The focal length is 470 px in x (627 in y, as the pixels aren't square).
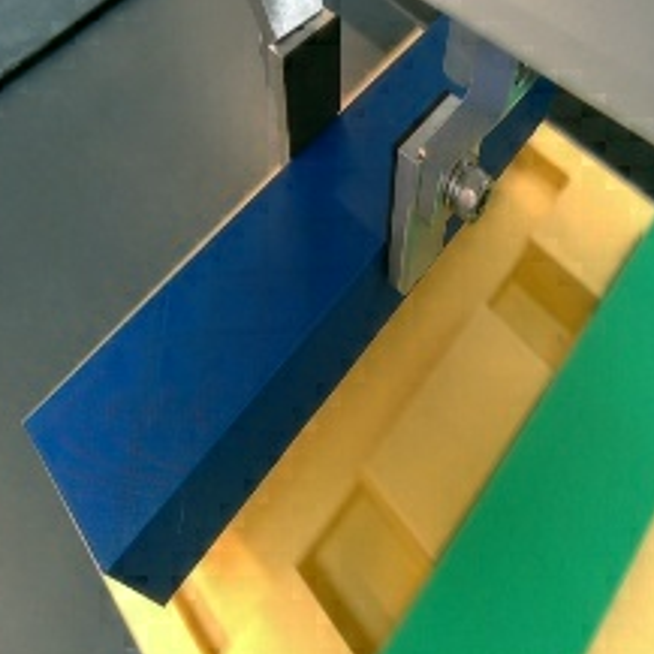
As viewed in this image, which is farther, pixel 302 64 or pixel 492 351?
pixel 492 351

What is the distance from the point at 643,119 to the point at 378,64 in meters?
0.277

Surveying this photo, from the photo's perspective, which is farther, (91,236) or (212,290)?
(91,236)

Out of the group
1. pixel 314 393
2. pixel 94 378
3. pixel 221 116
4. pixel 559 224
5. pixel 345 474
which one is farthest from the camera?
pixel 221 116

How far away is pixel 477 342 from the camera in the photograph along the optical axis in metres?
0.178

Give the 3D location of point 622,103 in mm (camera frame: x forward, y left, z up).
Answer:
(61, -39, 22)

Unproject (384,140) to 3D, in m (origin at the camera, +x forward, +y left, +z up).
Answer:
(0.155, -0.019, 0.047)

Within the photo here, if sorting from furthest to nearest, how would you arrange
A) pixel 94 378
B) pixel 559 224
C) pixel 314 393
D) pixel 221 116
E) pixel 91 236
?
pixel 221 116 > pixel 91 236 > pixel 559 224 > pixel 314 393 > pixel 94 378

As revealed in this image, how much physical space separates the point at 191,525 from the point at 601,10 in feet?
0.386

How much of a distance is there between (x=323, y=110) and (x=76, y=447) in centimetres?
10.5

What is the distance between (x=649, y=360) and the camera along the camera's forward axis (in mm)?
145

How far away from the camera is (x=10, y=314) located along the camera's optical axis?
10.17 inches

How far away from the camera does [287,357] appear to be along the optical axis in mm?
124

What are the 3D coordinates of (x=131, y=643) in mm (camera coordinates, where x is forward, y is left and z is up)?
(198, 82, -99)

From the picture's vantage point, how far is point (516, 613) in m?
0.122

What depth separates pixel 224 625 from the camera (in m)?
0.154

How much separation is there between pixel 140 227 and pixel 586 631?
255mm

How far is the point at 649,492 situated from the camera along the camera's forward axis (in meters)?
0.131

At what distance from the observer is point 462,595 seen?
4.91 inches

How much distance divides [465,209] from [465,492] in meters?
0.078

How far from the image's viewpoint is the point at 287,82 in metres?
0.137

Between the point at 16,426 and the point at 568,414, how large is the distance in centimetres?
24.6
